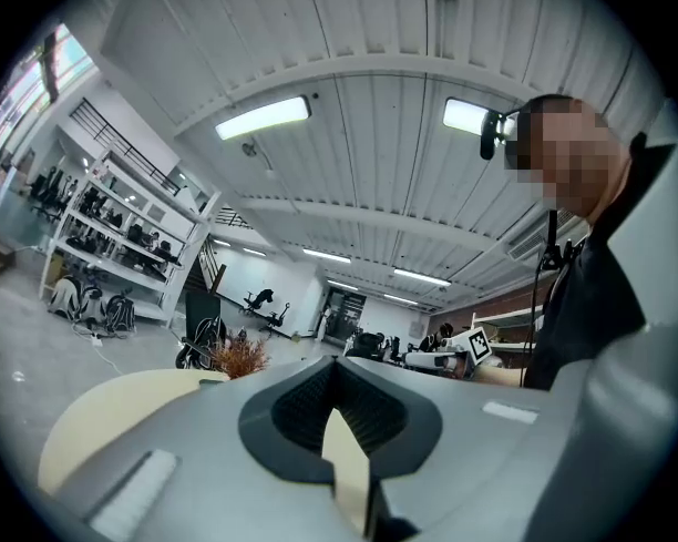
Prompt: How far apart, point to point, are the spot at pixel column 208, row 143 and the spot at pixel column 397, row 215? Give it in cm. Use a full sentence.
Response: The direct distance between the spot at pixel column 208, row 143 and the spot at pixel column 397, row 215 works out to 326.2 cm.

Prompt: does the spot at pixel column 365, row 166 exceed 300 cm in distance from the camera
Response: nope

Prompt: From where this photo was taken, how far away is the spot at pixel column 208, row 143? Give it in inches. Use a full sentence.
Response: The camera is separated from the spot at pixel column 208, row 143 by 73.4 in.

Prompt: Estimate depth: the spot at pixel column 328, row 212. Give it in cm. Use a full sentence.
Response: In this image, the depth of the spot at pixel column 328, row 212 is roughly 271.1 cm.

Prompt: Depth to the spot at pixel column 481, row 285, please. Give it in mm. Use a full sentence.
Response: Relative to the camera, the spot at pixel column 481, row 285 sits at a depth of 3474 mm.

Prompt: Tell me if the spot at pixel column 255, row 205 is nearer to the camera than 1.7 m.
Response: nope

